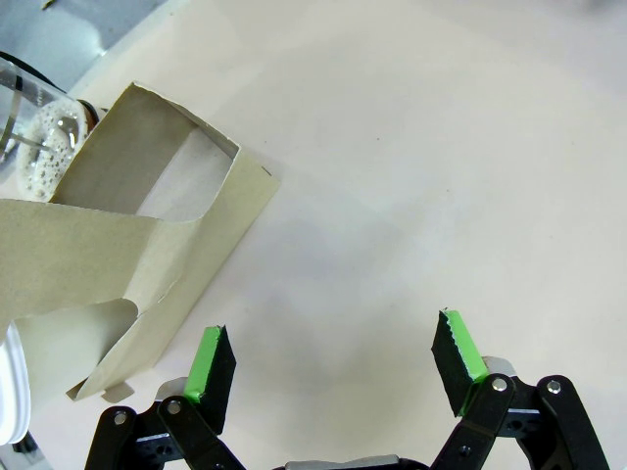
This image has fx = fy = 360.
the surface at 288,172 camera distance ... 9.8 inches.
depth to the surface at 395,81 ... 9.5 inches.
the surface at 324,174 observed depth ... 9.6 inches.
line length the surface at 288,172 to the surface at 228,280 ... 3.5 inches.
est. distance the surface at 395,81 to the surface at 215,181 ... 6.1 inches.
